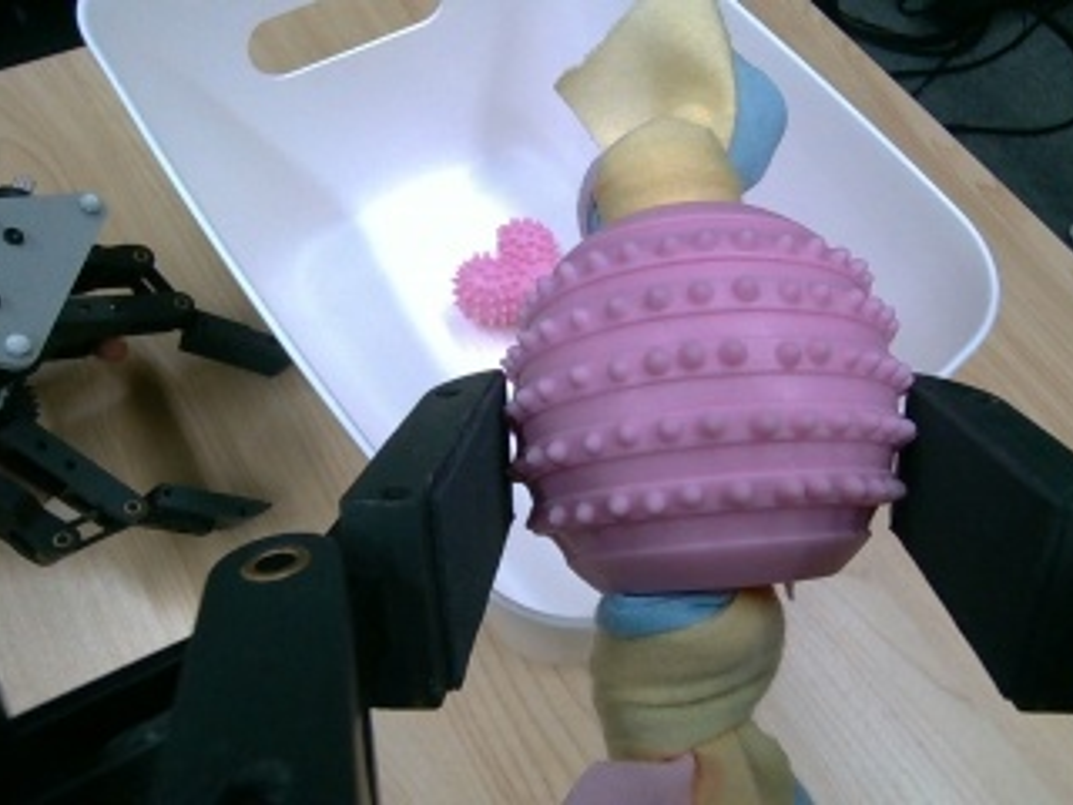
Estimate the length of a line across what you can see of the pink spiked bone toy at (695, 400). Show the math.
True span ≈ 5.1 cm
Edge pixels: (512, 404), (901, 397)
Apparent span = √((901 - 512)² + (404 - 397)²) = 389 px
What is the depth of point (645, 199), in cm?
10.3
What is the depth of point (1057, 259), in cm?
41.8
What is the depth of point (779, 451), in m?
0.084
